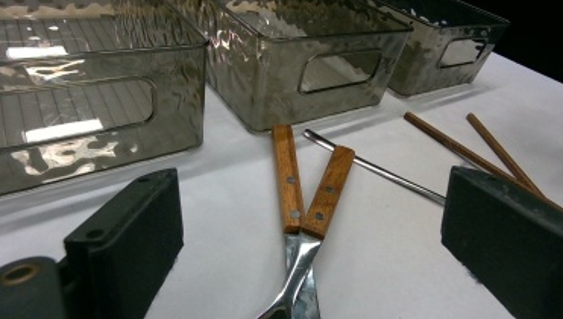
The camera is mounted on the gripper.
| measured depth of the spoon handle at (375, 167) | 25 cm |
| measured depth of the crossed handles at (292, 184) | 20 cm |
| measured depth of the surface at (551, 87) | 46 cm |
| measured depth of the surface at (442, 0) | 42 cm |
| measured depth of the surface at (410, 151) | 27 cm |
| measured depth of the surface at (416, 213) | 22 cm |
